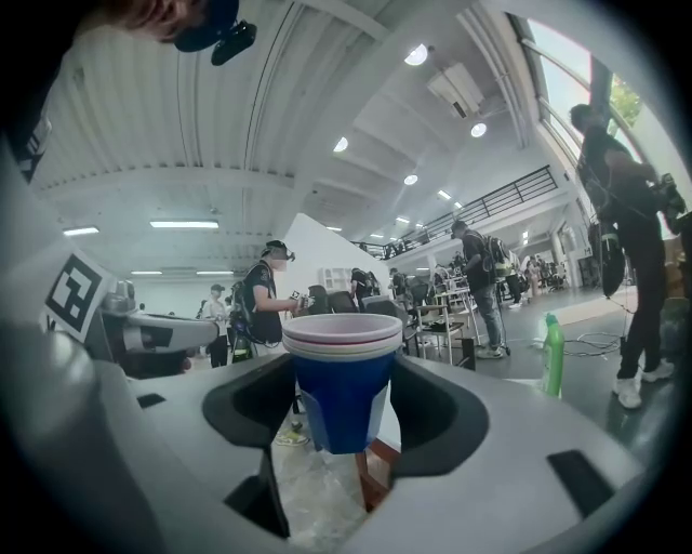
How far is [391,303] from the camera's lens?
1.431 m

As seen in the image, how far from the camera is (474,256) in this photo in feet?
4.651

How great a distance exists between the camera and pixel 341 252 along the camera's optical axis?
4.940 metres

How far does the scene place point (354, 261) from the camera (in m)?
5.103

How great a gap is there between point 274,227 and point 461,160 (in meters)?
6.500

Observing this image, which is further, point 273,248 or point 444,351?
point 444,351

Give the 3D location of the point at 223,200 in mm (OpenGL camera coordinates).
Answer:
(-1938, 1162, -2097)

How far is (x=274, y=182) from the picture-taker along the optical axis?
1863mm

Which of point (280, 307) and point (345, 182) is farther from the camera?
point (345, 182)

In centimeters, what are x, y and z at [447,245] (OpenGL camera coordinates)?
(364.2, 104.3, -527.2)

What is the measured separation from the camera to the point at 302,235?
433.5 cm

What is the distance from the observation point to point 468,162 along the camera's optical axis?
165.88 inches

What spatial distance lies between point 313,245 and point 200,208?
281.8cm

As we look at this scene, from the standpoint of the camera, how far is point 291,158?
169.9 centimetres

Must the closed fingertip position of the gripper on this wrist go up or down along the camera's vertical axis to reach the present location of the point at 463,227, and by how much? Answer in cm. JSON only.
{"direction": "up", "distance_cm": 62.8}

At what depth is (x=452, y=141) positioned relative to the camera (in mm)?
4066

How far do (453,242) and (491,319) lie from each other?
461.4 centimetres

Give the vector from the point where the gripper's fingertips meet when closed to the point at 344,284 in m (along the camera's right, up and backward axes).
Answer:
(-0.033, -0.227, -4.449)

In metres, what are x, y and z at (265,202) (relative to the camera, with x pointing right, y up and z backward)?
(-1.327, 1.177, -2.414)

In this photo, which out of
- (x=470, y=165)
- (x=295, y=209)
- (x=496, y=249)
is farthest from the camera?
(x=470, y=165)

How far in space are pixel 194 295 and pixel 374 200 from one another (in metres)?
8.243

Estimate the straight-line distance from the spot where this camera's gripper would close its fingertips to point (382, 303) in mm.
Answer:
1451

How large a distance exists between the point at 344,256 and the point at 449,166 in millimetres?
5195

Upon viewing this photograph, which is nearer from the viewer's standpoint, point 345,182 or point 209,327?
point 209,327

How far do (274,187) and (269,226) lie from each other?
1416 mm

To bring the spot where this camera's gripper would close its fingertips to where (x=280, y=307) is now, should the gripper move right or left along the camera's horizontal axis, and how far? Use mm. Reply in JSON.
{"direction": "left", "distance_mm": 459}

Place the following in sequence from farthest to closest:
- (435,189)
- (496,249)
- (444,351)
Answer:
(435,189)
(444,351)
(496,249)
